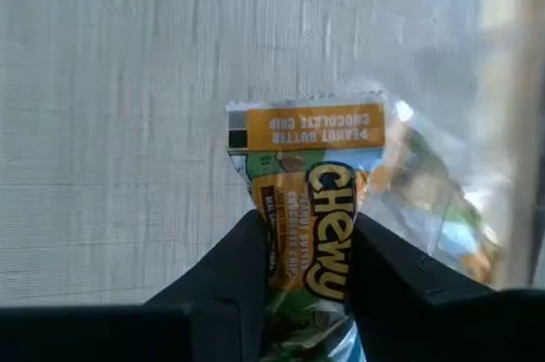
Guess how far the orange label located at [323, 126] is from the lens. Roughly 3.3 in from the viewpoint.
